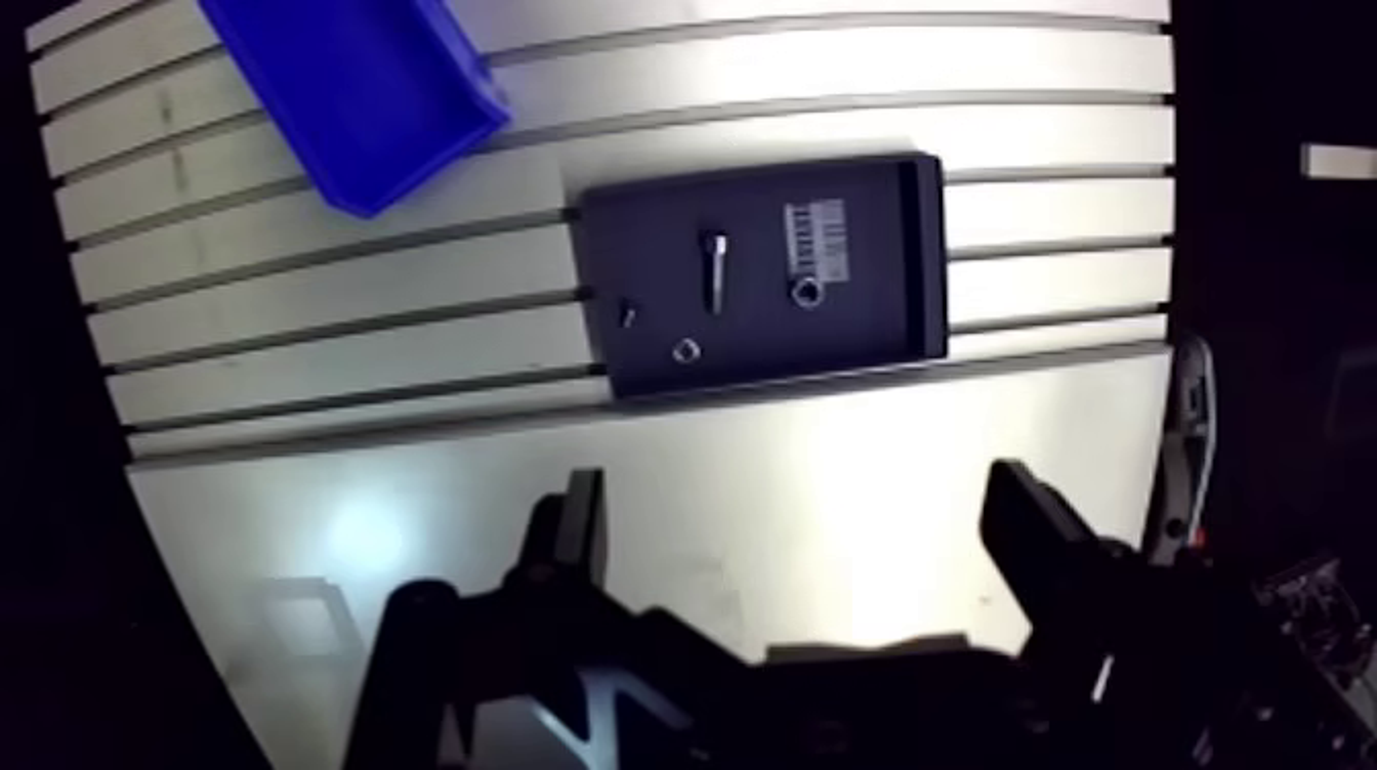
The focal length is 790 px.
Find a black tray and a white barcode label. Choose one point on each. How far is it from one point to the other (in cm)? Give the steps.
Black tray: at (927, 246), depth ≈ 43.9 cm
White barcode label: at (818, 232), depth ≈ 45.7 cm
Difference in the image plane ≈ 6.3 cm
Depth difference = 45.7 - 43.9 = 1.8 cm
Distance = √(difference in the image plane² + depth difference²) = √(6.3² + 1.8²) = 6.6 cm
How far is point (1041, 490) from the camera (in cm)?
14.7
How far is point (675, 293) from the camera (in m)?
0.47
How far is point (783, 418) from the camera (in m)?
0.50
